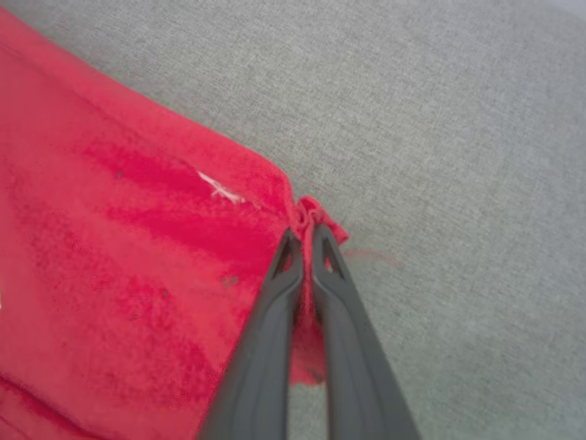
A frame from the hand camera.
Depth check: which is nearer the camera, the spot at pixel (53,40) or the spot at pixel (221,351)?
The nearer one is the spot at pixel (221,351).

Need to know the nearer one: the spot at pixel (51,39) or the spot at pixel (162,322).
Should be the spot at pixel (162,322).

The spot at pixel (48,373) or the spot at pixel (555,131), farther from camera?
The spot at pixel (555,131), I'd say.

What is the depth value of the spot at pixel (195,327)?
Roughly 0.149 m.

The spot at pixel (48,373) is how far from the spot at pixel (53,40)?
Straight line: 0.188 m.

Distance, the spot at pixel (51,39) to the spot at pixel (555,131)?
Just about 0.315 m.

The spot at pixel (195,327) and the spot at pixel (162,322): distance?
Close to 0.017 m.

